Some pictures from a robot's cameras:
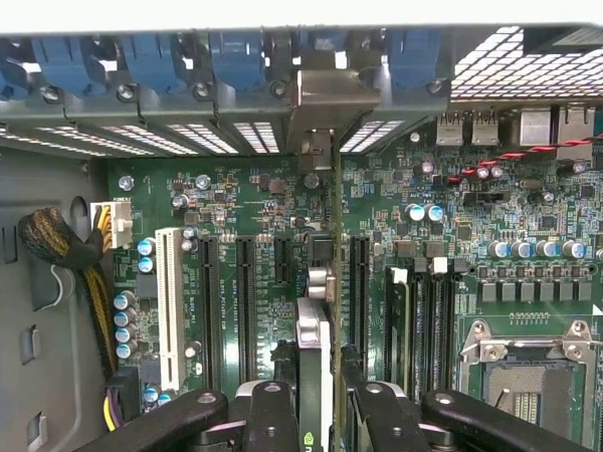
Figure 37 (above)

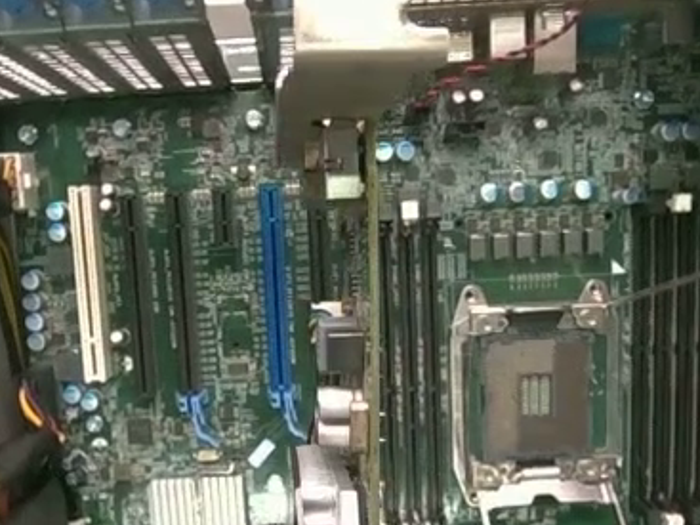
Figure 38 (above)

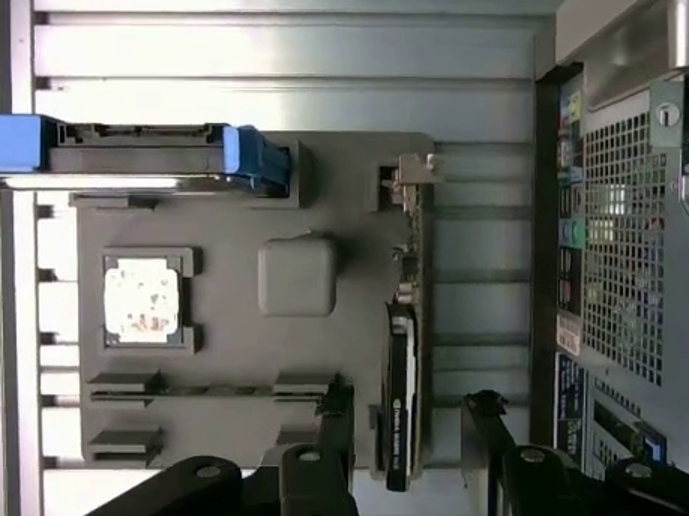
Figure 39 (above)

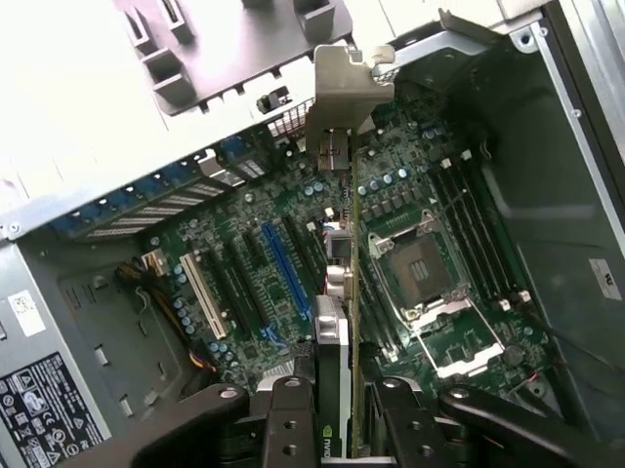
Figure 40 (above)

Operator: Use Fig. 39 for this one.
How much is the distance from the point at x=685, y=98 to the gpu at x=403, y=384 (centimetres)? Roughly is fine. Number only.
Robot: 18
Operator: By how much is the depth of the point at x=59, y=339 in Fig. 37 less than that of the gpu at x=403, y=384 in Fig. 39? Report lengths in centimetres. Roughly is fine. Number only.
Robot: 11
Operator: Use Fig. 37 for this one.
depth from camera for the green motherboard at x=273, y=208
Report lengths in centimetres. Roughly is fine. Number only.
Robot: 21
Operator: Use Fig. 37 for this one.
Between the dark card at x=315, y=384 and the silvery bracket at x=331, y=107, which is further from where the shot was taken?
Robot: dark card
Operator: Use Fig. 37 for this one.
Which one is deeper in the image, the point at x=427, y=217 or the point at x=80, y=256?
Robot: point at x=427, y=217
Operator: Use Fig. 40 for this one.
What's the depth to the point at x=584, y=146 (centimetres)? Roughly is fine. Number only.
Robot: 22
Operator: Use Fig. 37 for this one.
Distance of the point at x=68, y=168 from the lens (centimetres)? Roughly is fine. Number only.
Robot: 19
